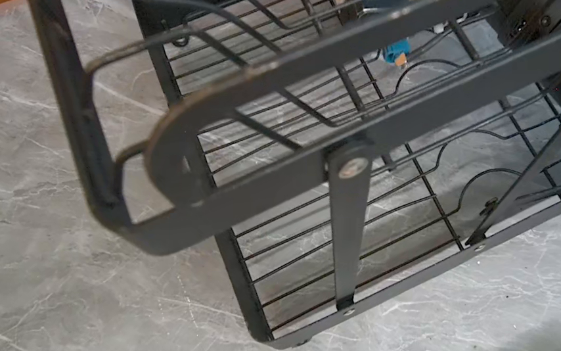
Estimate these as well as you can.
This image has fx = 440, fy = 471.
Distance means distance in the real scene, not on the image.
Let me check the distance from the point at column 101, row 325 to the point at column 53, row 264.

6.2 centimetres

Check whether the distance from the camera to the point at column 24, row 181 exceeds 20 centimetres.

yes

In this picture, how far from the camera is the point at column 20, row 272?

37.8 centimetres

